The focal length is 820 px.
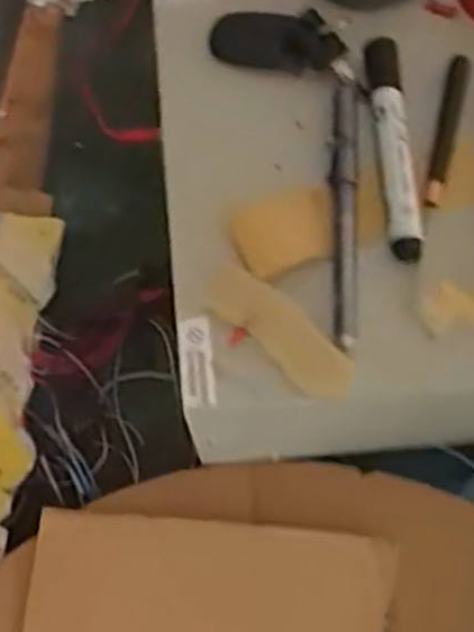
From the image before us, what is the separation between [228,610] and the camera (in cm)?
45.7

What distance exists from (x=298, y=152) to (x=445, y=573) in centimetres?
24.3

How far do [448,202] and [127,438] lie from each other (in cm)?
24.2

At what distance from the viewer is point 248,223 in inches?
16.76

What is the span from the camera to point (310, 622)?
459 mm

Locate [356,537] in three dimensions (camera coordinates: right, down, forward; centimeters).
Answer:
(6.6, 12.3, 47.6)

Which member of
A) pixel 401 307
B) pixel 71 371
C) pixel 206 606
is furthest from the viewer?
pixel 71 371

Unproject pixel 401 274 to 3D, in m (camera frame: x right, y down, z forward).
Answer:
(0.082, -0.021, 0.420)

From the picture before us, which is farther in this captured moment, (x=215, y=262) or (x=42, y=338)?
(x=42, y=338)

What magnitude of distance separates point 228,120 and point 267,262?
96 mm

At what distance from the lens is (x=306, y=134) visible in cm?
44.2

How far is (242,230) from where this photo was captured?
1.395ft

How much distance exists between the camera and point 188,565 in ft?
1.523

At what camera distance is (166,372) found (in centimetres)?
53.7

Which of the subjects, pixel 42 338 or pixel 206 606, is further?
pixel 42 338

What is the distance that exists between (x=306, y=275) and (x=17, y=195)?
10.72 inches

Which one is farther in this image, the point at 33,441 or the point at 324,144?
the point at 33,441

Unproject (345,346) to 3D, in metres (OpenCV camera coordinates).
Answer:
(0.051, 0.014, 0.395)

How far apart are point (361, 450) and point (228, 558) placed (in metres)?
0.103

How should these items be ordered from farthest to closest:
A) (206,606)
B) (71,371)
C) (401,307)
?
(71,371) > (206,606) > (401,307)

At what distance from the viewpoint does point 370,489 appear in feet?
1.596

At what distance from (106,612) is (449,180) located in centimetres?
29.4

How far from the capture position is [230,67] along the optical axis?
47.4 centimetres
